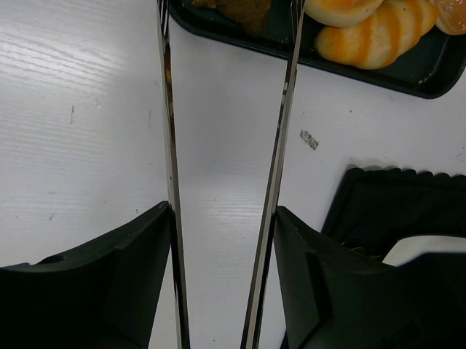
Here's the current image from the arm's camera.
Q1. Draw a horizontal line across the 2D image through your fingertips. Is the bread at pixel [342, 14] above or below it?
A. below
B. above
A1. B

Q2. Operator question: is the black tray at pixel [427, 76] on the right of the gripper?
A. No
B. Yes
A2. B

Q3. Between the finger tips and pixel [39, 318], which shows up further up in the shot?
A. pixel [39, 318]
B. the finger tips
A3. B

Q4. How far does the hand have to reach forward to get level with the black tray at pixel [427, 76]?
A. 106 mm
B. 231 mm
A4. B

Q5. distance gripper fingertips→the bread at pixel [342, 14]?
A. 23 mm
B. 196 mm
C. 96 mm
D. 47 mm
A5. B

